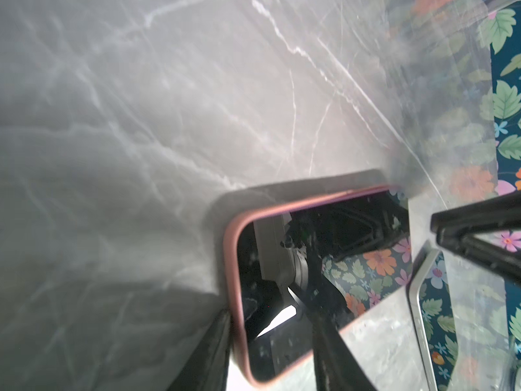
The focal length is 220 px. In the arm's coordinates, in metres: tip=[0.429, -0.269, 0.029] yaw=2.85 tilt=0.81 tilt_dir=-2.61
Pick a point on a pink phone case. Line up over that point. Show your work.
Pink phone case: pixel (249, 216)
Going straight down, the gripper lands at: (265, 320)
Gap right in the picture ≈ -0.008 m
Gap up in the picture ≈ 0.045 m
Picture right, in the arm's axes = (cos(yaw), sin(yaw)) = (cos(2.85), sin(2.85)) = (-0.958, 0.287)
Picture up, in the arm's axes = (-sin(yaw), cos(yaw)) = (-0.287, -0.958)
Move = gap right · picture right + gap up · picture up = -0.008 · (-0.958, 0.287) + 0.045 · (-0.287, -0.958) = (-0.005, -0.045) m
New position = tip + move = (0.429, -0.269) + (-0.005, -0.045) = (0.424, -0.314) m
Distance to move = √((-0.005)² + (-0.045)²) = 0.045 m
Lined up before moving (within 0.02 m)? 0.045 ≥ 0.02, so no
